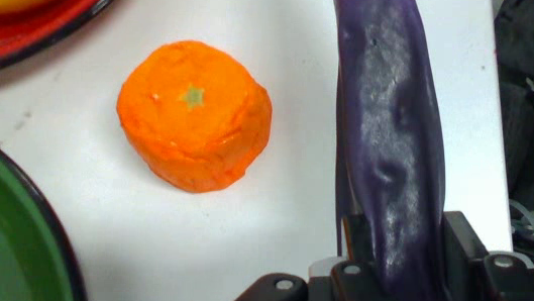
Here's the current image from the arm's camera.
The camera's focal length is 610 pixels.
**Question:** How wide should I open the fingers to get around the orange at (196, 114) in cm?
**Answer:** 5.5 cm

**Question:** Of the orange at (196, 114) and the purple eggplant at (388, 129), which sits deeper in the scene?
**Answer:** the orange

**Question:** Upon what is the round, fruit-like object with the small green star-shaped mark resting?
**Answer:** It is resting on the white surface.

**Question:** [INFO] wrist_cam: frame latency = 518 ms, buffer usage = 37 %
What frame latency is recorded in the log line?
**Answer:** 518 ms

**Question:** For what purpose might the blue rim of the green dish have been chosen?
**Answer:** The rim of the green dish is black rather than blue.

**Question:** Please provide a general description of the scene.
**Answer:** A white surface is seen from above, with a round orange fruit-like object and a long, shiny purple object resembling an eggplant near black gripper parts. Portions of a red dish and a green dish, both with dark rims, are visible along the left side. A dark, cluttered area lies beyond the surface on the right.

